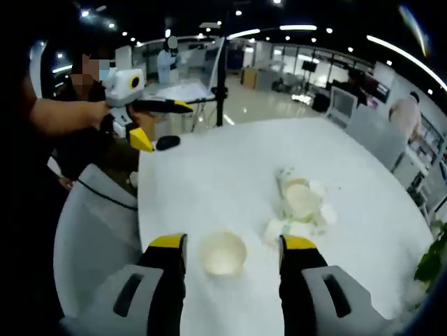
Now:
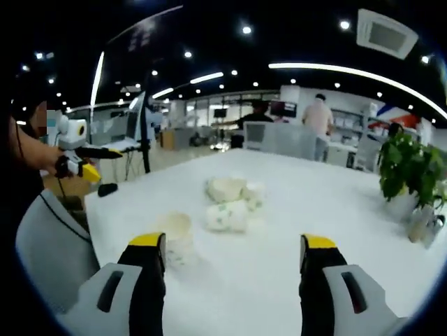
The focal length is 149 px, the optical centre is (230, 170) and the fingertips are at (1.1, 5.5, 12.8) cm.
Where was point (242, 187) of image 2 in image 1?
[314, 210]
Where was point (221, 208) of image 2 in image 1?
[285, 228]
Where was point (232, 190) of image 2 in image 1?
[302, 209]
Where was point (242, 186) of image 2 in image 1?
[314, 209]
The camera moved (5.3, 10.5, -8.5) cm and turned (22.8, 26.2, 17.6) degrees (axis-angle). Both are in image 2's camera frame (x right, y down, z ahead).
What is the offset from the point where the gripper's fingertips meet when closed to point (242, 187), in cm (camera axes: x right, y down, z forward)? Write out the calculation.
In image 1: (314, 210)
Lens distortion: large, but it has little effect on this depth
With the camera's turn undone = (314, 210) rotated by (-22.8, -26.2, -17.6) degrees = (262, 252)
Shift in y = 252 − 187 = 65 px
Pixels from centre = 252 − 170 = 82 px
Depth = (focal length × move down − pixels from centre × move ahead) ÷ shift = (149 × 10.5 − 82 × (-8.5)) ÷ 65 = (1564.5 − (-697)) ÷ 65 = 2261.5 ÷ 65 = 34.8 cm
Right of the camera = (x − centre x) × depth ÷ focal length = (242 − 230) × 34.8 ÷ 149 = 2.8 cm
Down from the camera = (y − centre y) × depth ÷ focal length = (187 − 170) × 34.8 ÷ 149 = 4.0 cm
From the fingertips = (right, down, depth) − fingertips = (2.8, 4.0, 34.8) − (1.1, 5.5, 12.8) = (1.7, -1.5, 22.0) cm
Between the fingers? no
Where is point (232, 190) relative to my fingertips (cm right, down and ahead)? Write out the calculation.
In image 1: (302, 209)
Lens distortion: large, but it has little effect on this depth
With the camera's turn undone = (302, 209) rotated by (-22.8, -26.2, -17.6) degrees = (252, 257)
Shift in y = 257 − 190 = 67 px
Pixels from centre = 257 − 170 = 87 px
Depth = (focal length × move down − pixels from centre × move ahead) ÷ shift = (149 × 10.5 − 87 × (-8.5)) ÷ 67 = (1564.5 − (-739.5)) ÷ 67 = 2304 ÷ 67 = 34.4 cm
Right of the camera = (x − centre x) × depth ÷ focal length = (232 − 230) × 34.4 ÷ 149 = 0.5 cm
Down from the camera = (y − centre y) × depth ÷ focal length = (190 − 170) × 34.4 ÷ 149 = 4.6 cm
From the fingertips = (right, down, depth) − fingertips = (0.5, 4.6, 34.4) − (1.1, 5.5, 12.8) = (-0.6, -0.9, 21.6) cm
Between the fingers? no
